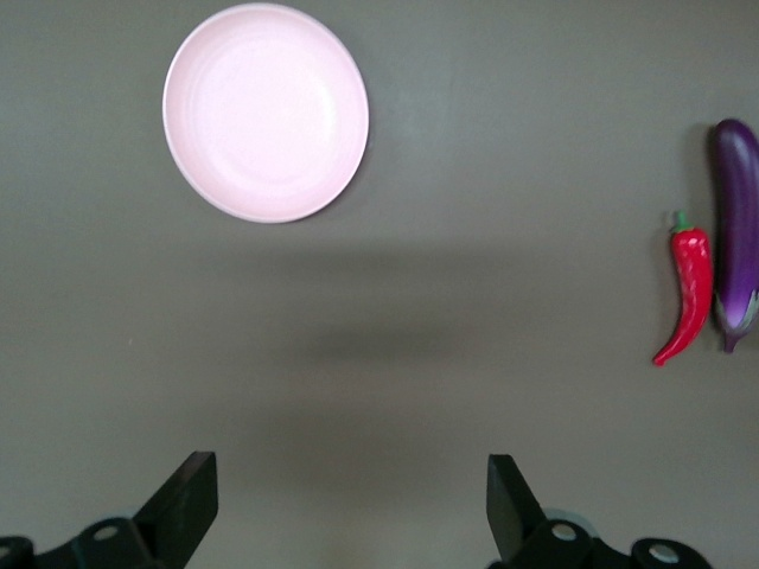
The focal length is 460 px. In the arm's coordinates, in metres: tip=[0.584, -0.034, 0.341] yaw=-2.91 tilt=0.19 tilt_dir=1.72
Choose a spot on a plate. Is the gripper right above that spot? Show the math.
Plate: at (267, 107)
Going straight down, the gripper lands at: (377, 259)
Error right in the picture ~ -0.106 m
Error up in the picture ~ 0.157 m
Picture right, in the arm's axes = (cos(yaw), sin(yaw)) = (cos(-2.91), sin(-2.91)) = (-0.973, -0.230)
Picture up, in the arm's axes = (-sin(yaw), cos(yaw)) = (0.230, -0.973)
Move = error right * picture right + error up * picture up = -0.106 * (-0.973, -0.230) + 0.157 * (0.230, -0.973) = (0.139, -0.128) m
Target = tip + move = (0.584, -0.034) + (0.139, -0.128) = (0.723, -0.162) m
Distance to move = sqrt(0.139**2 + (-0.128)**2) = 0.189 m
Lined up (within 0.02 m)? 0.189 >= 0.02, so no
